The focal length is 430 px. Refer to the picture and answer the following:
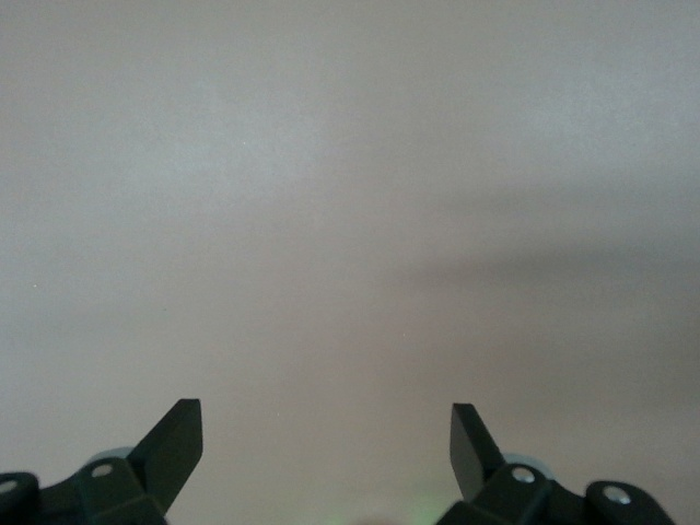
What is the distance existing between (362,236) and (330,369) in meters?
0.20

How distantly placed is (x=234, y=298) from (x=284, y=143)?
0.23 m

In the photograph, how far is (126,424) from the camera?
0.66 m

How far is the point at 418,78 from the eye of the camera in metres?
0.54

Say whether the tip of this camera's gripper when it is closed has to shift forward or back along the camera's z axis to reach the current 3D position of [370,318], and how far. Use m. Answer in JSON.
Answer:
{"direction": "forward", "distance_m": 0.446}

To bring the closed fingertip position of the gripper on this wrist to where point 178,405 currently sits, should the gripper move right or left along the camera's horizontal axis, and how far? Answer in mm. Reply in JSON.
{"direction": "left", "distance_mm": 50}

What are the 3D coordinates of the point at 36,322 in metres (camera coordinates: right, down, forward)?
(-0.477, 0.083, 0.632)

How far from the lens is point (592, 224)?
0.57 m

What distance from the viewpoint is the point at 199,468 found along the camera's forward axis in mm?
674

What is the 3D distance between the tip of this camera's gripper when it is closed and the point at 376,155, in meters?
0.45

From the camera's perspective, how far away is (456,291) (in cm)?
59.7

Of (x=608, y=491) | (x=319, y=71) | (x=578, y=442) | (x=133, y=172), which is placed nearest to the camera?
(x=608, y=491)

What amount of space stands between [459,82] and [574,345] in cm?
39.8

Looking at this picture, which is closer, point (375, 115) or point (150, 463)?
point (150, 463)

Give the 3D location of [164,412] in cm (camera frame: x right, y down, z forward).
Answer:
(-29.4, 22.7, 65.6)

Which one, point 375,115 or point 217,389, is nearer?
point 375,115

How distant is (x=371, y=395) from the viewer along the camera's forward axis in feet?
2.08

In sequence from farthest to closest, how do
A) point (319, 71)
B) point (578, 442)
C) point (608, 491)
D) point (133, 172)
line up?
1. point (578, 442)
2. point (133, 172)
3. point (319, 71)
4. point (608, 491)

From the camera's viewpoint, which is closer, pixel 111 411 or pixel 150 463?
pixel 150 463

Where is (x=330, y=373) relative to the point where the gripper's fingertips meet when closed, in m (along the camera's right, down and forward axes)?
(-0.023, 0.096, 0.466)

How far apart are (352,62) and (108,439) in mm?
674

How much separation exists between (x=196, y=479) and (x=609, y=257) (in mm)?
710

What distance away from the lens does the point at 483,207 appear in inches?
22.46

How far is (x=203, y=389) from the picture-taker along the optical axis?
0.64m

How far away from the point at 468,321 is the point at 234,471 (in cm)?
43.9

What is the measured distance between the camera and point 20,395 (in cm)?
65.9

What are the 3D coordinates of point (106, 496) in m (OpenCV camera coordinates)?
(-0.057, 0.053, 0.097)
